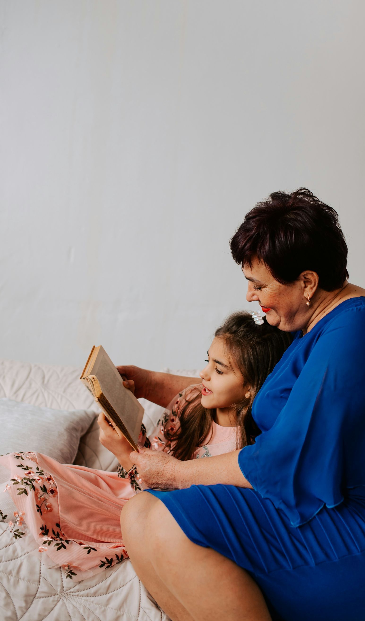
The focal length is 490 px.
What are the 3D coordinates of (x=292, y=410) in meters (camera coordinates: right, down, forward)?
(0.21, 0.19, 0.96)

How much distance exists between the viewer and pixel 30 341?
2639mm

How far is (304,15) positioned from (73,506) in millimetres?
2293

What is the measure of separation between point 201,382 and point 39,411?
0.55m

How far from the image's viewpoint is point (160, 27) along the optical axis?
2.43 metres

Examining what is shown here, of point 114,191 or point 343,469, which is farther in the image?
point 114,191

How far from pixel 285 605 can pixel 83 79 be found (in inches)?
96.8

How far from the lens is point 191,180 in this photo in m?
2.41

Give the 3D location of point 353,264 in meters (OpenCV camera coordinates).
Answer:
(0.77, -0.21, 2.23)

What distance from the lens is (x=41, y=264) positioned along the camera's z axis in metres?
2.60

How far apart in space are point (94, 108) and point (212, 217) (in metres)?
0.84

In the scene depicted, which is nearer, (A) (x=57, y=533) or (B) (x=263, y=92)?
(A) (x=57, y=533)

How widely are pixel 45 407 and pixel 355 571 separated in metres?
1.13

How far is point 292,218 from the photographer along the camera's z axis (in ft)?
3.61

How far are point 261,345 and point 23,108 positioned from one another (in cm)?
195

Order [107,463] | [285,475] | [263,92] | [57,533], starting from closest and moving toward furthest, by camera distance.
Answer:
1. [285,475]
2. [57,533]
3. [107,463]
4. [263,92]

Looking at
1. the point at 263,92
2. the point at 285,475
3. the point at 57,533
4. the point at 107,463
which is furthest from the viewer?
the point at 263,92

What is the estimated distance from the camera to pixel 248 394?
4.70 ft

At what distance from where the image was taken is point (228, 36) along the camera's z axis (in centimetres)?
236

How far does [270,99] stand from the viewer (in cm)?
232

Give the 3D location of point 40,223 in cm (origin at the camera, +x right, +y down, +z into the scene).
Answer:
(-75, -46, 258)

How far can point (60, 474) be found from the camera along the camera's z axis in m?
1.33

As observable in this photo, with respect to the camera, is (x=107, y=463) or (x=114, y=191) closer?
(x=107, y=463)
